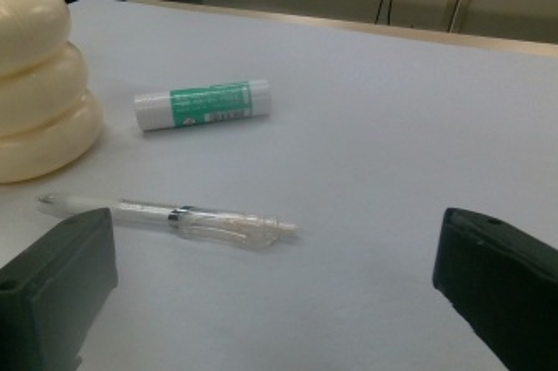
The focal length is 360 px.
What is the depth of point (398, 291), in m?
0.153
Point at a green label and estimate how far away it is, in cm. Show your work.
Location: (215, 103)
Edges: (172, 109), (250, 99)
Size in pixels = sqrt((250 - 172)**2 + (109 - 99)**2) = 79 px
Actual size ~ 5.5 cm
Depth = focal length * actual size / size in pixels = 360 * 5.5 / 79 = 25.1 cm
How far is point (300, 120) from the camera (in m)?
0.260
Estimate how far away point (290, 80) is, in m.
0.311
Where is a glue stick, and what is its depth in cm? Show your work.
Location: (185, 107)
Edges: (135, 114), (269, 96)
Size in pixels = sqrt((269 - 135)**2 + (114 - 96)**2) = 135 px
Actual size ~ 9.5 cm
Depth = focal length * actual size / size in pixels = 360 * 9.5 / 135 = 25.3 cm
